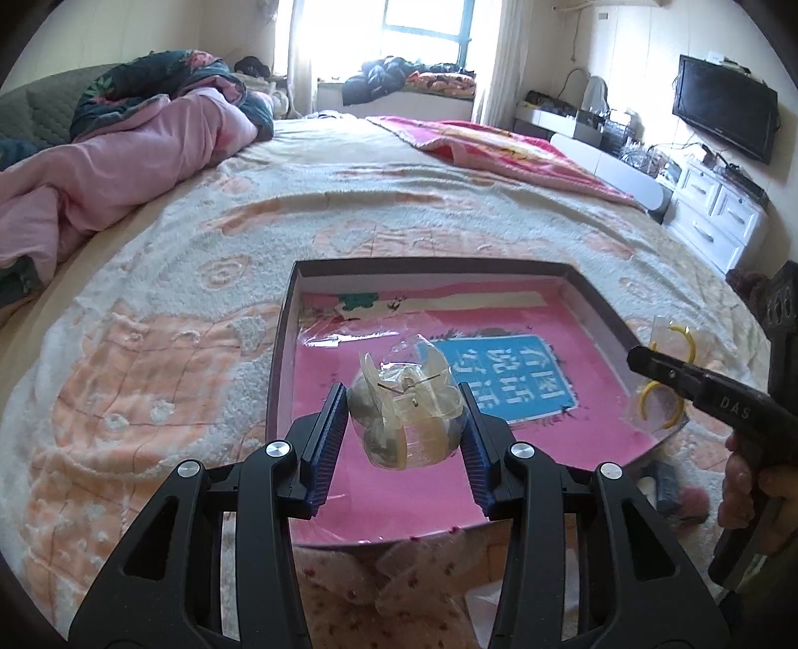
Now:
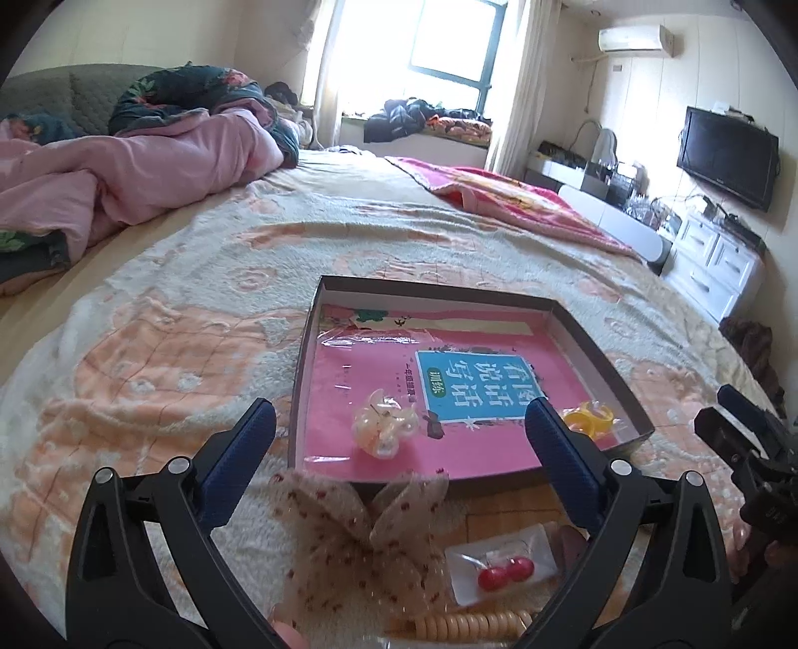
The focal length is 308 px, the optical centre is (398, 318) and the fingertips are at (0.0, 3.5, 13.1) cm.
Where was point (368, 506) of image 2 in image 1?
[369, 570]
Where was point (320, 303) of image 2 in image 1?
[298, 294]
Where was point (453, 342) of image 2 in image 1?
[458, 325]
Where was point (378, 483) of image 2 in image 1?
[378, 543]
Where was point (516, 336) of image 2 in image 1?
[529, 309]
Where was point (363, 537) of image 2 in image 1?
[368, 604]
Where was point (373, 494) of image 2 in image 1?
[374, 557]
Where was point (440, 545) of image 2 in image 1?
[460, 590]
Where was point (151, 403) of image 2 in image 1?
[125, 445]
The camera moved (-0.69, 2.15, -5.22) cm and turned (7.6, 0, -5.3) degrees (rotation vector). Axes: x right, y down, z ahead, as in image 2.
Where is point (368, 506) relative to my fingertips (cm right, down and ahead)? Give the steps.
Same point in image 1: (369, 570)
Lens distortion: too large to triangulate
Depth by eye ≈ 13.7 cm
Right of the camera ≈ -1.5 cm
Down from the camera ≈ 9.7 cm
Offset = (right, down, depth) - fingertips = (-1.5, 9.7, 13.7) - (0.0, 3.5, 13.1) = (-1.5, 6.2, 0.6) cm
Between the fingers? no
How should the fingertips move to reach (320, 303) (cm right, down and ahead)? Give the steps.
Same point in image 1: (298, 294)
Lens distortion: small
Corrected for the turn = (298, 294) rotated by (-7.6, 0, 5.3) degrees = (299, 326)
Shift in y = 326 - 303 = 23 px
Pixels from centre = 326 - 318 = 8 px
Depth = (focal length × move down - pixels from centre × move ahead) / shift = (308 × 2.15 - 8 × (-5.22)) / 23 = (662.2 - (-41.76)) / 23 = 703.96 / 23 = 30.6 cm
Right of the camera = (x - centre x) × depth / focal length = (320 - 398) × 30.6 / 308 = -7.7 cm
Down from the camera = (y - centre y) × depth / focal length = (303 - 318) × 30.6 / 308 = -1.5 cm
Offset = (right, down, depth) - fingertips = (-7.7, -1.5, 30.6) - (0.0, 3.5, 13.1) = (-7.7, -5.0, 17.5) cm
Between the fingers? no
